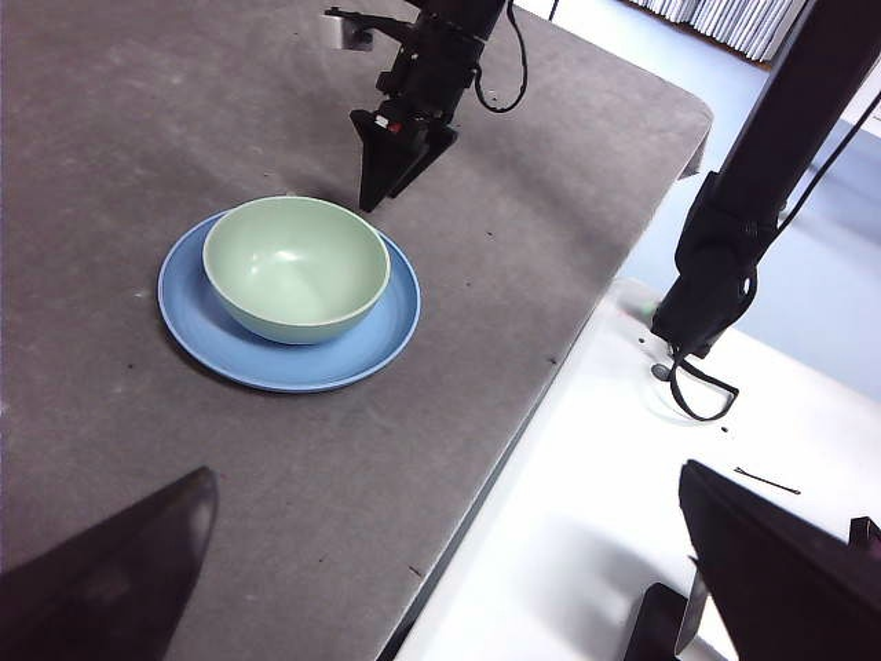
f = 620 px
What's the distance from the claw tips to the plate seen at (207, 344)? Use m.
about 0.391m
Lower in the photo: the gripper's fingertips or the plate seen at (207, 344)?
the gripper's fingertips
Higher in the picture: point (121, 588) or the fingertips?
the fingertips
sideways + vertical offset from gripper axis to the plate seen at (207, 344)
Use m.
left 0.183m, down 0.102m
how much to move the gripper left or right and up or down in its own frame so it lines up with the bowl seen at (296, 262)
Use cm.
left 13.2cm, down 6.0cm
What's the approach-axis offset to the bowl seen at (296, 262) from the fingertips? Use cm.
about 41.3cm
